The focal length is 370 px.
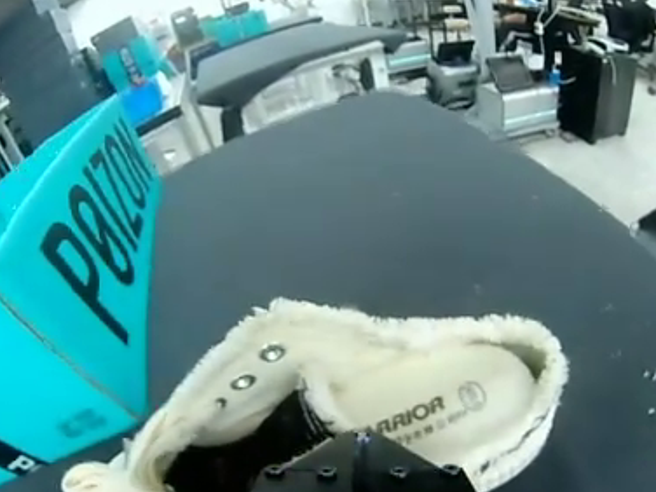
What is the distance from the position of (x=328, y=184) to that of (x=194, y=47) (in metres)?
4.978

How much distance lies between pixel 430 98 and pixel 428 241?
2.247 m

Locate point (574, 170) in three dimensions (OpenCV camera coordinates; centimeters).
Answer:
(120.0, -42.7, 151.4)

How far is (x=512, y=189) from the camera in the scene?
30.8 cm

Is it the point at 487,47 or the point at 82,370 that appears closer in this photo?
the point at 82,370

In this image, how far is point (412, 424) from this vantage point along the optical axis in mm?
153

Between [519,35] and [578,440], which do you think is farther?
[519,35]

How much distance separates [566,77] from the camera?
1606 mm

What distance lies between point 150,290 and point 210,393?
0.232 metres

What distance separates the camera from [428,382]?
163 millimetres

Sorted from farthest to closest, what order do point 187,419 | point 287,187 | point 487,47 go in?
point 487,47
point 287,187
point 187,419

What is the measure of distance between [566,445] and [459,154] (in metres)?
0.308

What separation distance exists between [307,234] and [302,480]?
0.257m

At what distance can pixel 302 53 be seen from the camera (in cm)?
106.8

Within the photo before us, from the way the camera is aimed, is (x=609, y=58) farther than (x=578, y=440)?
Yes

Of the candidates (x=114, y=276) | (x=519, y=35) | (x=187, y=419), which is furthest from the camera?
(x=519, y=35)

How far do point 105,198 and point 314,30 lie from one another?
1545 millimetres

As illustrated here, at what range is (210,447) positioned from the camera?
0.427 ft

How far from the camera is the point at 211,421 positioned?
13.2cm

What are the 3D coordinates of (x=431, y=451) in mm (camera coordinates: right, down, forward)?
(44, 88, 137)

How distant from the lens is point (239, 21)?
218.1cm

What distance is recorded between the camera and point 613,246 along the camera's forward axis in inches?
9.03

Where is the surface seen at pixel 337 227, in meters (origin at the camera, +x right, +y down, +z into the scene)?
(0.008, -0.016, 0.319)
